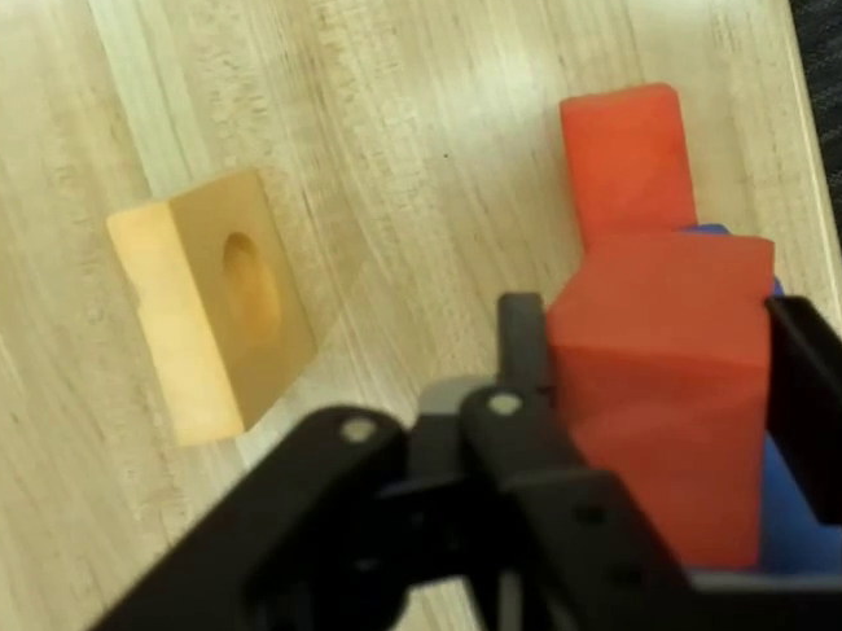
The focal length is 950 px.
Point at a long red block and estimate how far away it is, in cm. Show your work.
Pixel: (625, 134)
Edge pixels: (570, 174), (686, 155)
Size in pixels = √((686 − 570)² + (174 − 155)²) = 118 px
True size ≈ 3.6 cm
Distance from the camera = focal length × true size / size in pixels = 950 × 3.6 / 118 = 29.0 cm
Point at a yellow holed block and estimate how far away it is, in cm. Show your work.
Pixel: (200, 244)
Edge pixels: (181, 194), (256, 419)
Size in pixels = √((256 − 181)² + (419 − 194)²) = 237 px
True size ≈ 7.2 cm
Distance from the camera = focal length × true size / size in pixels = 950 × 7.2 / 237 = 28.9 cm
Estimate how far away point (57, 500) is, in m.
0.39
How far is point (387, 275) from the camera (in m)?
0.35
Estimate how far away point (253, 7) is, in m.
0.34
